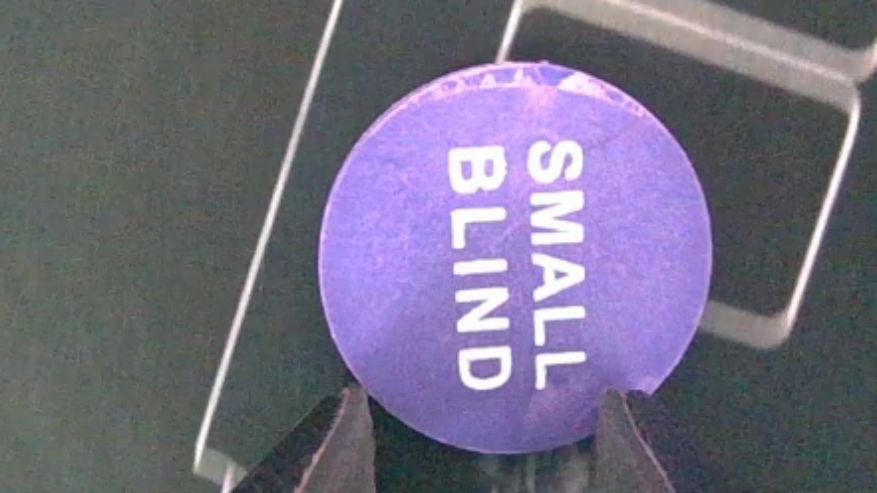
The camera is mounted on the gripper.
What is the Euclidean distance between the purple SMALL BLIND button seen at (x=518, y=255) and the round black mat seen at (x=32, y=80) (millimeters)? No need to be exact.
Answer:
Approximately 61 millimetres.
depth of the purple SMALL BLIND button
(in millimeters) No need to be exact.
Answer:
Approximately 88 millimetres.
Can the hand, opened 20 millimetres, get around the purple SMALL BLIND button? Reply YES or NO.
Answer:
NO.
